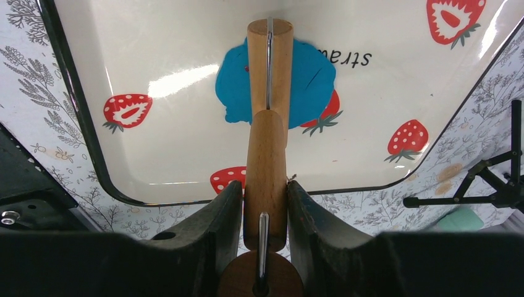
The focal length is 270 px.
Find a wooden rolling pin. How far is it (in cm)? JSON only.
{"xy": [266, 179], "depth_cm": 13.7}
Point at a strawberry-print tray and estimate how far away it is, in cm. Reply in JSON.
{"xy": [409, 49], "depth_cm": 23.5}
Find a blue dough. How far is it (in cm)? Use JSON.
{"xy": [313, 72], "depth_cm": 22.2}
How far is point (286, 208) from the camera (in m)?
0.132
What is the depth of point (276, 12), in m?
0.189
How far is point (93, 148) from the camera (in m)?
0.229
